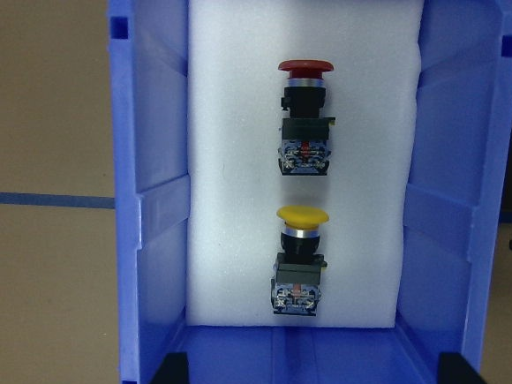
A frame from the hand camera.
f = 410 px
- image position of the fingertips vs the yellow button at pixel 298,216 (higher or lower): lower
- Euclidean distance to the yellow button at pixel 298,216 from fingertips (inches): 5.7
